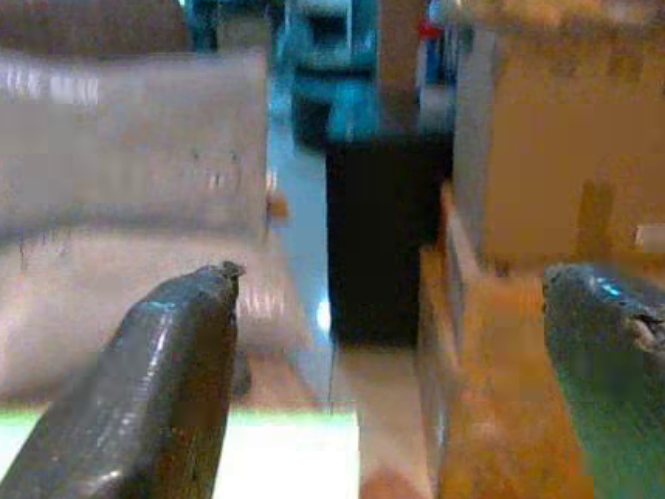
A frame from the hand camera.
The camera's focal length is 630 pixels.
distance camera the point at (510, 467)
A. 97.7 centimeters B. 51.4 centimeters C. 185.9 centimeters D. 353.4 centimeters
A. 97.7 centimeters
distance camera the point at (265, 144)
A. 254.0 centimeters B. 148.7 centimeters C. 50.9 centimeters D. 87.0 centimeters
D. 87.0 centimeters
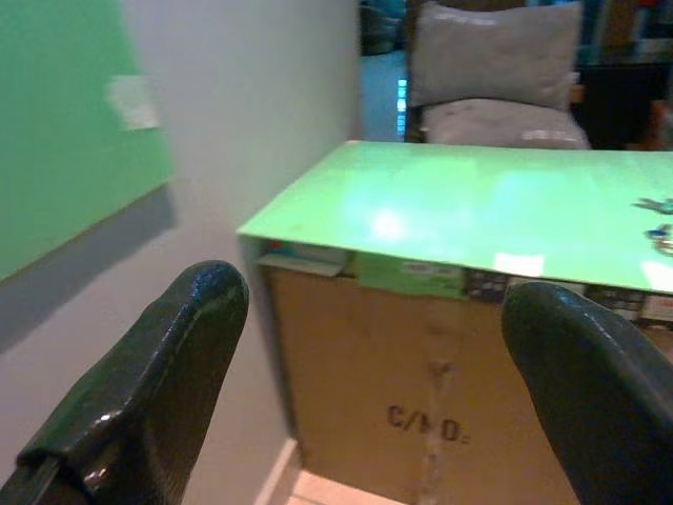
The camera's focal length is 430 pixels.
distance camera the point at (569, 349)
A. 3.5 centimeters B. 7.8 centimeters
B. 7.8 centimeters
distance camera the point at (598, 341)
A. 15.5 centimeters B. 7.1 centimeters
B. 7.1 centimeters
